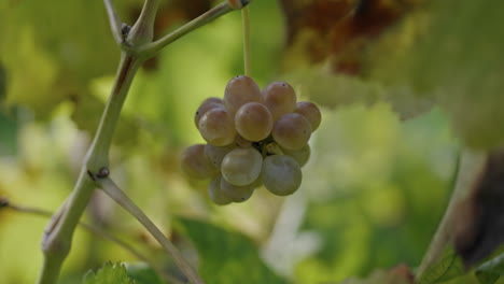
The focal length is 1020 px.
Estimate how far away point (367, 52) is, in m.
0.440
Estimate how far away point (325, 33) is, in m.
0.502
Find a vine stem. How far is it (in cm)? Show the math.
Position in the image: (247, 41)
Endpoints: (245, 6), (248, 75)
Apparent size = sqrt((248 - 245)**2 + (75 - 6)**2) = 69 px
True size ~ 2.6 cm
Depth = focal length * true size / apparent size = 1020 * 2.6 / 69 = 38.4 cm
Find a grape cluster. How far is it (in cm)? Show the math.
Position in the image: (251, 140)
Endpoints: (194, 178), (307, 101)
Apparent size = sqrt((307 - 194)**2 + (178 - 101)**2) = 137 px
True size ~ 5.0 cm
Depth = focal length * true size / apparent size = 1020 * 5.0 / 137 = 37.2 cm
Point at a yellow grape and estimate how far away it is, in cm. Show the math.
Position in the image: (253, 122)
Endpoints: (245, 104), (262, 139)
Apparent size = sqrt((262 - 245)**2 + (139 - 104)**2) = 39 px
True size ~ 1.4 cm
Depth = focal length * true size / apparent size = 1020 * 1.4 / 39 = 36.6 cm
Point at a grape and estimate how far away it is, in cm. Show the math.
Position in the image: (281, 174)
Endpoints: (266, 157), (294, 192)
Apparent size = sqrt((294 - 266)**2 + (192 - 157)**2) = 45 px
True size ~ 1.6 cm
Depth = focal length * true size / apparent size = 1020 * 1.6 / 45 = 36.3 cm
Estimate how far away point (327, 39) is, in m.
0.500
